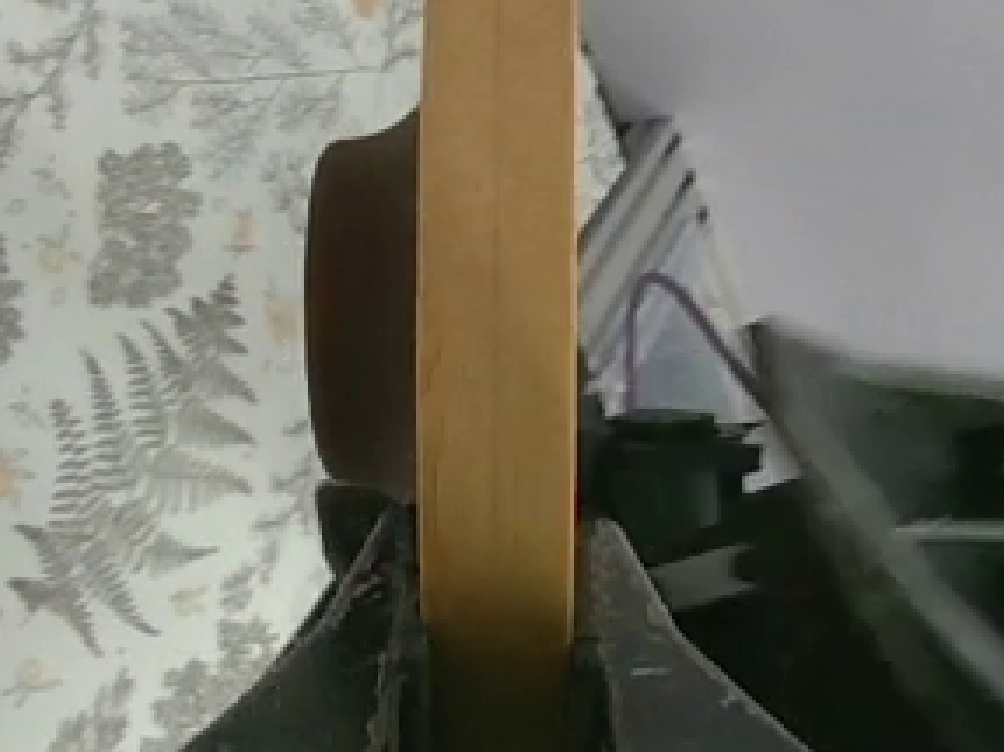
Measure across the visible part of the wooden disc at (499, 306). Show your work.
Real size ≈ 1.2 cm
Edges: (418, 306), (575, 306)
Size in pixels = 575 - 418 = 157 px
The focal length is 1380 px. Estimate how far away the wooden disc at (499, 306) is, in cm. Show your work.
Depth = focal length × real size / size in pixels = 1380 × 1.2 / 157 = 10.5 cm
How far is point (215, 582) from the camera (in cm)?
54.5
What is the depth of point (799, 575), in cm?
23.4
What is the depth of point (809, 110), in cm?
87.2
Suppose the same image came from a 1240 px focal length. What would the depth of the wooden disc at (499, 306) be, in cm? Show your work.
Depth = focal length × real size / size in pixels = 1240 × 1.2 / 157 = 9.5 cm
